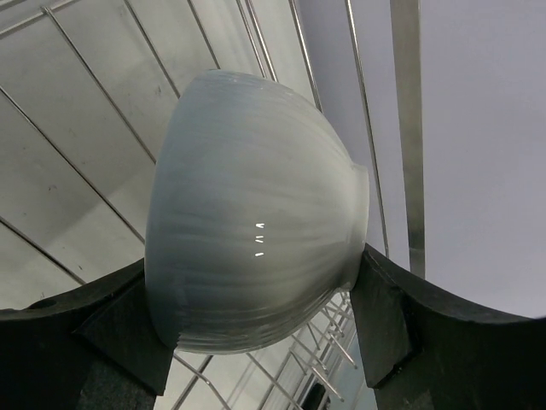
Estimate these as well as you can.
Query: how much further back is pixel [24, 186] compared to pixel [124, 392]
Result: Roughly 4.9 centimeters.
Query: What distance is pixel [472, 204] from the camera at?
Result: Roughly 35.2 centimeters.
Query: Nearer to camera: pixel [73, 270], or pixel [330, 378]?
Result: Pixel [73, 270].
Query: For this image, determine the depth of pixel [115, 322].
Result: Roughly 8.3 centimeters.
